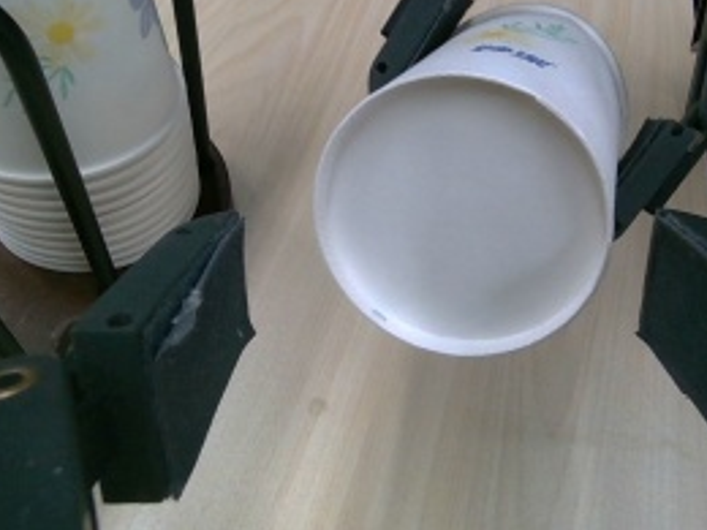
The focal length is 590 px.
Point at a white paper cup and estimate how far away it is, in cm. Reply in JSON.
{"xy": [466, 175], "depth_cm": 10.3}
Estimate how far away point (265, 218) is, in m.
0.245
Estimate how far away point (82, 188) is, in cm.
15.8
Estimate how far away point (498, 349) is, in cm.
10.9
